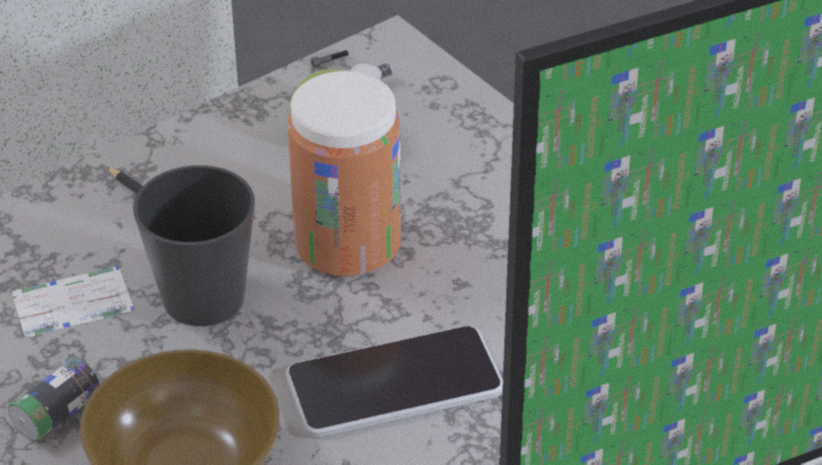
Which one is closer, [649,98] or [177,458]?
[649,98]

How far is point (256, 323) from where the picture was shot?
1.507m

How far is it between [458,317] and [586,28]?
6.319 feet

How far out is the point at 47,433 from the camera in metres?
1.413

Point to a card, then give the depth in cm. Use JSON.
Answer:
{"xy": [72, 301], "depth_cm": 152.4}

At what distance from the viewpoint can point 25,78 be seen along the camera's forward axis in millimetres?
1988

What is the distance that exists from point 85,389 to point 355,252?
23.9 cm

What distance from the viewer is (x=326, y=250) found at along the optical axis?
152.3 centimetres

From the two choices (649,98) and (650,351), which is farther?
(650,351)

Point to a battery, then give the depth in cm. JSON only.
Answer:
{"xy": [53, 399], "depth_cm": 140.7}

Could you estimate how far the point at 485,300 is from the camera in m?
1.524

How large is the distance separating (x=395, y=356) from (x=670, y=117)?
1.824 ft

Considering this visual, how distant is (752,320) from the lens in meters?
1.084

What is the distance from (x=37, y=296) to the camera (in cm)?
152.8

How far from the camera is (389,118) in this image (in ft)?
4.801

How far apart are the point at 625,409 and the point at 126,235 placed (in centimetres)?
61.6

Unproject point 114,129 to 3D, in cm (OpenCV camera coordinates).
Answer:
(-31.9, -11.1, 210.4)

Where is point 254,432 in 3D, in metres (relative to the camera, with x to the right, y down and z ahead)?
(-0.112, 0.144, 1.399)

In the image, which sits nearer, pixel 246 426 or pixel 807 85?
pixel 807 85
